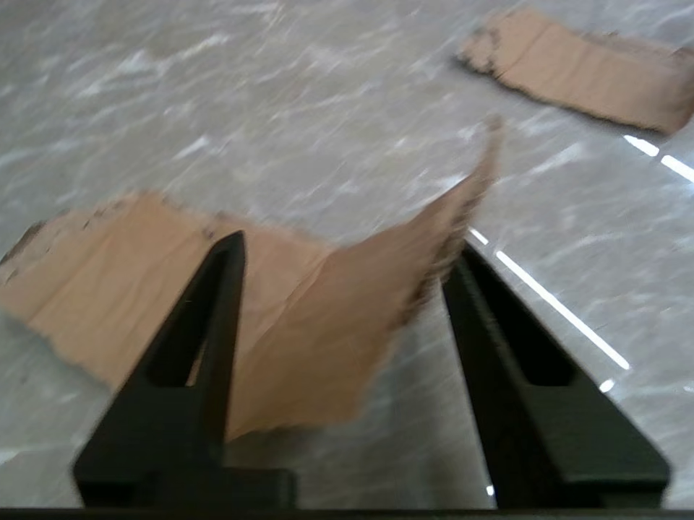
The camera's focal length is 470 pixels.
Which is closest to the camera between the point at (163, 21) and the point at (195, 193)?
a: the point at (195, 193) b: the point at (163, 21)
a
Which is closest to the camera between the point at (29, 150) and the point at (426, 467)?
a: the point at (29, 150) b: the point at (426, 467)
b
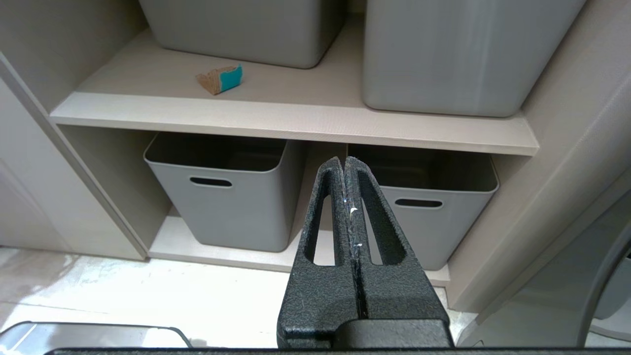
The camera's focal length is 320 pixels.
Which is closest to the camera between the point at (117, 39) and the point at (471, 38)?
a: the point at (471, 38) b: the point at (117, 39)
a
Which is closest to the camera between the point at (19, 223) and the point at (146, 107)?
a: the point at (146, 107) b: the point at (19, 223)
a
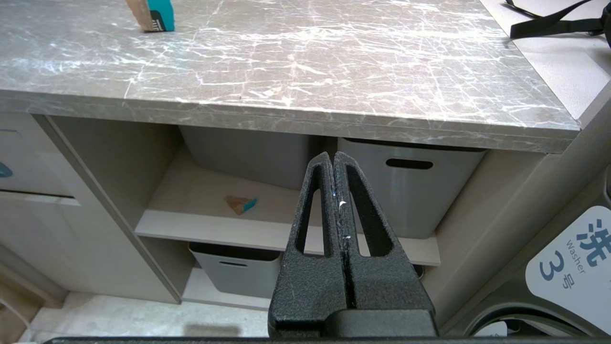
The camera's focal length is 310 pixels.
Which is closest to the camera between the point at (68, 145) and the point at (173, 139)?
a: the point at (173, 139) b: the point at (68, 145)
b
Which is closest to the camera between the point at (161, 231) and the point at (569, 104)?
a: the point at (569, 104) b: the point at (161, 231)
a
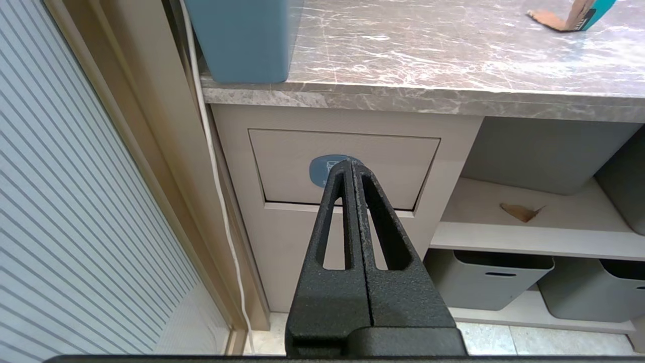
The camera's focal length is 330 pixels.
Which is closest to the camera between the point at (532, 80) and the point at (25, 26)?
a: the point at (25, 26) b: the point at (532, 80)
a
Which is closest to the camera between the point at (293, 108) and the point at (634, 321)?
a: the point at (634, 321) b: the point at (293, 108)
b
